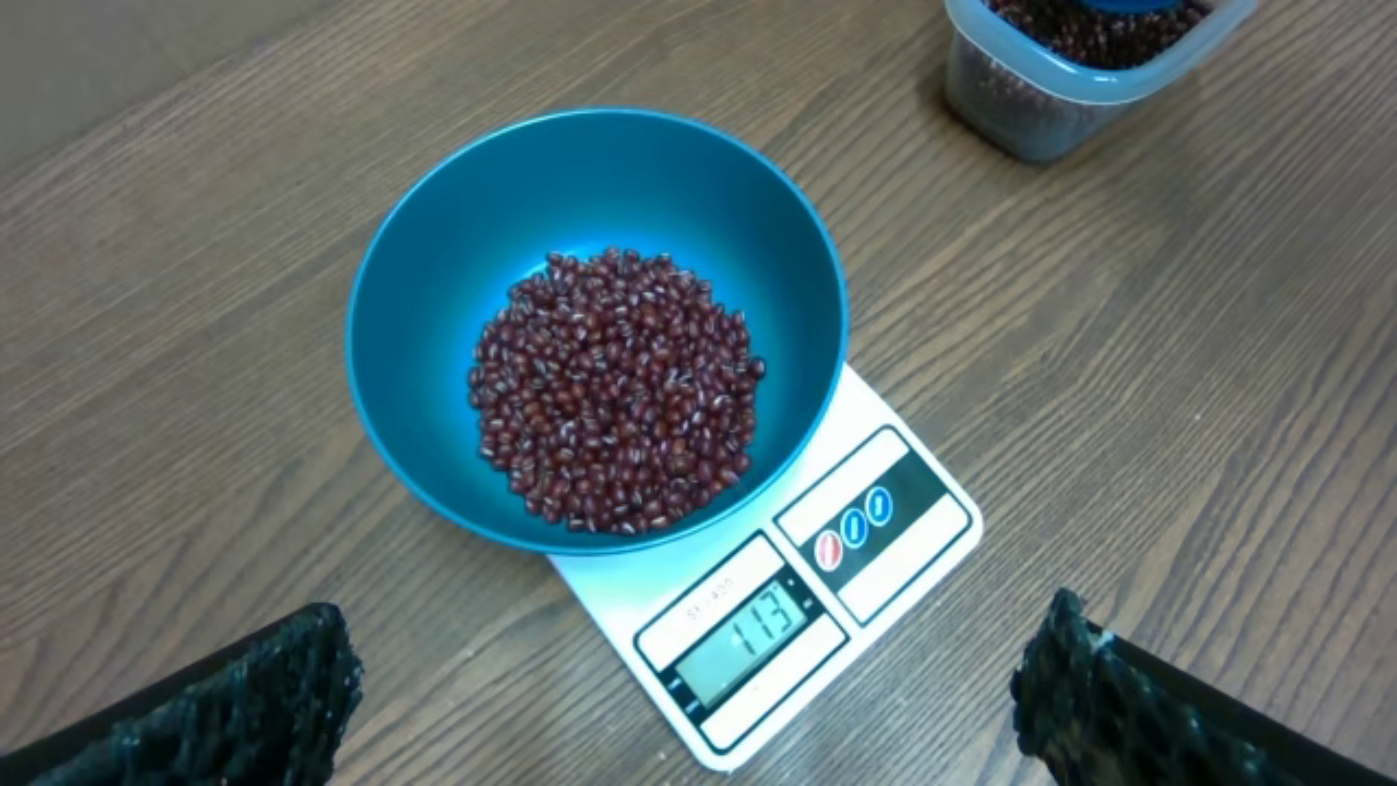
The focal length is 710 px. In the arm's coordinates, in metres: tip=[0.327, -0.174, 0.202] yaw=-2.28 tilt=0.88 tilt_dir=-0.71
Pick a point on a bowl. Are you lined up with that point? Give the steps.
Bowl: at (418, 287)
Where the gripper would land if lowered vertically: (697, 689)
Gap right in the image ~ -0.106 m
Gap up in the image ~ 0.137 m
Image right, in the arm's axes = (cos(yaw), sin(yaw)) = (cos(-2.28), sin(-2.28)) = (-0.651, -0.759)
Image up, in the arm's axes = (-sin(yaw), cos(yaw)) = (0.759, -0.651)
Move = gap right * image right + gap up * image up = -0.106 * (-0.651, -0.759) + 0.137 * (0.759, -0.651) = (0.173, -0.009) m
Goal = tip + move = (0.327, -0.174) + (0.173, -0.009) = (0.500, -0.183) m
Distance to move = sqrt(0.173**2 + (-0.009)**2) = 0.173 m
Lined up (within 0.02 m)? 0.173 >= 0.02, so no
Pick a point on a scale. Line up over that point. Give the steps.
Scale: at (874, 525)
Where the gripper would land if lowered vertically: (697, 689)
Gap right in the image ~ 0.072 m
Gap up in the image ~ 0.063 m
Image right, in the arm's axes = (cos(yaw), sin(yaw)) = (cos(-2.28), sin(-2.28)) = (-0.651, -0.759)
Image up, in the arm's axes = (-sin(yaw), cos(yaw)) = (0.759, -0.651)
Move = gap right * image right + gap up * image up = 0.072 * (-0.651, -0.759) + 0.063 * (0.759, -0.651) = (0.001, -0.096) m
Goal = tip + move = (0.327, -0.174) + (0.001, -0.096) = (0.328, -0.270) m
Distance to move = sqrt(0.001**2 + (-0.096)**2) = 0.096 m
Lined up before the move (within 0.02 m)? 0.096 >= 0.02, so no
